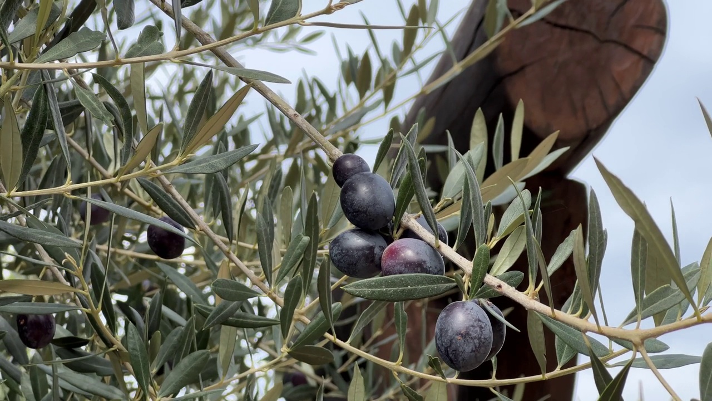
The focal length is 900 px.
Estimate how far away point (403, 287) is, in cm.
32.7
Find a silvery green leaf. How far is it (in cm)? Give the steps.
Location: (73, 45)
Endpoints: (35, 61), (103, 33)
Span in pixels = √((103 − 35)² + (61 − 33)²) = 74 px
Physical span ≈ 3.0 cm
Distance from the camera = focal length × physical span ÷ span in pixels = 900 × 3.0 ÷ 74 = 36.5 cm
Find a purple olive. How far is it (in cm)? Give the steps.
Location: (411, 258)
Endpoints: (381, 257), (442, 260)
Span in pixels = √((442 − 381)² + (260 − 257)²) = 61 px
Physical span ≈ 2.4 cm
Distance from the camera = focal length × physical span ÷ span in pixels = 900 × 2.4 ÷ 61 = 35.4 cm
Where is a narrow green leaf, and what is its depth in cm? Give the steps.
Location: (646, 229)
Endpoints: (597, 159), (699, 313)
Span in pixels = √((699 − 597)² + (313 − 159)²) = 185 px
Physical span ≈ 5.8 cm
Distance from the camera = focal length × physical span ÷ span in pixels = 900 × 5.8 ÷ 185 = 28.2 cm
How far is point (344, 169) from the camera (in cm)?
39.6
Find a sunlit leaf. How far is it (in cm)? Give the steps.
Location: (400, 287)
Endpoints: (343, 289), (455, 284)
Span in pixels = √((455 − 343)² + (289 − 284)²) = 112 px
Physical span ≈ 4.1 cm
Distance from the camera = focal length × physical span ÷ span in pixels = 900 × 4.1 ÷ 112 = 32.9 cm
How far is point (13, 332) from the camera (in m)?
0.495
